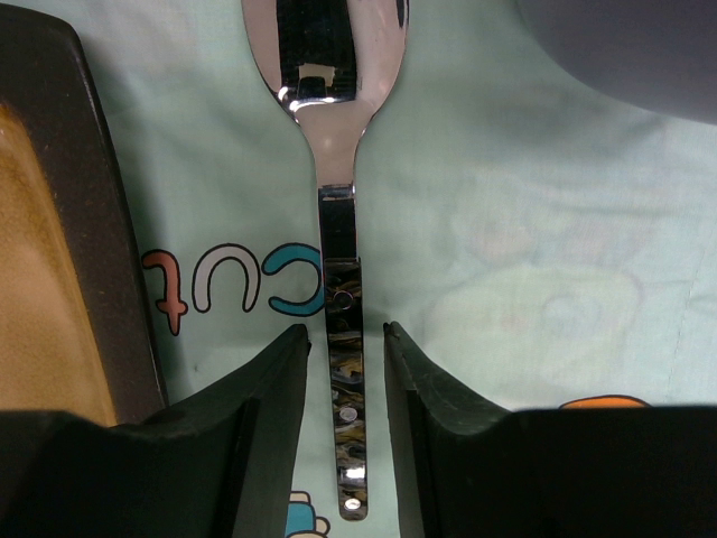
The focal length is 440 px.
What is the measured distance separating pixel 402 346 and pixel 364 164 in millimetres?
57

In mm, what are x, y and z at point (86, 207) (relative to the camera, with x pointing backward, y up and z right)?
(-124, 18, -78)

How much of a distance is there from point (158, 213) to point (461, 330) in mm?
109

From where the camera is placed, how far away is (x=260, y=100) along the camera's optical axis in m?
0.129

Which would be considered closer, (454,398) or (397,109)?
(454,398)

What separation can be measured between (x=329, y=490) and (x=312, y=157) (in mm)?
137

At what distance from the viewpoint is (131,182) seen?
0.455ft

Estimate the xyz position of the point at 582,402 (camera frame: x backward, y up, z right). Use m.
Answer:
(-0.165, -0.049, 0.083)

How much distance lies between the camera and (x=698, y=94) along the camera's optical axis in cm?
12.5

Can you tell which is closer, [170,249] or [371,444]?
[170,249]

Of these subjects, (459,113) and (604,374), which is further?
(604,374)

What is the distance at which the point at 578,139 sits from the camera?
0.430 feet

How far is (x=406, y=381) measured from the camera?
0.092 meters

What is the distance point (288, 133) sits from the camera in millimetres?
132

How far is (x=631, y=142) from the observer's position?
13.1 centimetres

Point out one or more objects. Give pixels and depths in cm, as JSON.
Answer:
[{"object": "spoon", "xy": [337, 224], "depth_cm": 13.9}]

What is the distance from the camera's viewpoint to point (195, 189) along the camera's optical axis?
0.457ft

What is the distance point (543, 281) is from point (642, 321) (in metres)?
0.040
